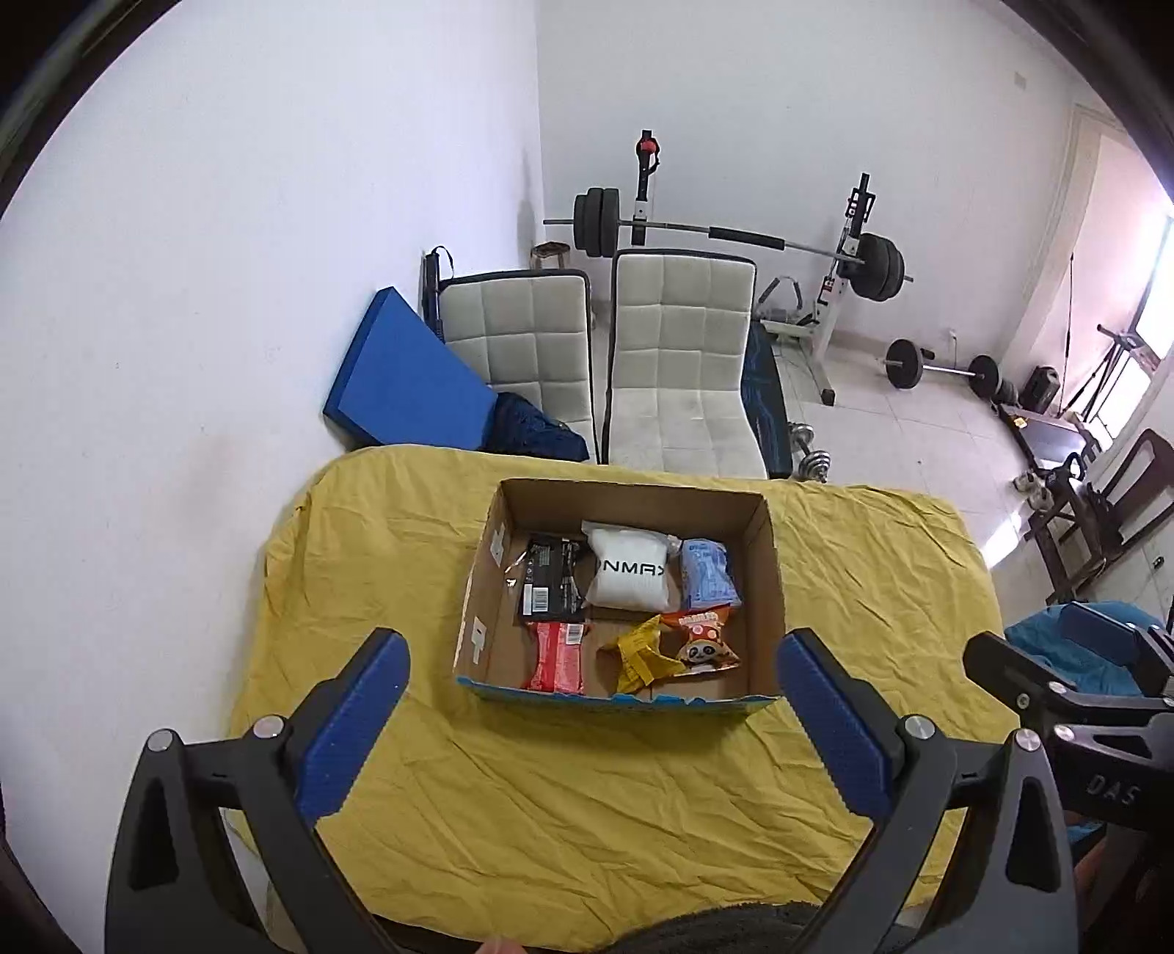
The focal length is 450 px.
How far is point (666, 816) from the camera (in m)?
0.395
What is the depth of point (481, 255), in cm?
126.0
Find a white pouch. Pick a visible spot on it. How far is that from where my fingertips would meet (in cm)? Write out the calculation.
Where the fingertips would meet: pixel (590, 613), depth ~ 13.1 cm
White pouch: pixel (633, 558), depth ~ 53.0 cm
Forward = object depth - fingertip depth = 53.0 - 13.1 = 39.9 cm
Right of the fingertips ~ 5.1 cm
Down from the fingertips ~ 3.9 cm
Straight-line distance = sqrt(forward**2 + right**2 + down**2) = sqrt(39.9**2 + 5.1**2 + 3.9**2) = 40.4 cm
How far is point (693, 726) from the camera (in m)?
0.459
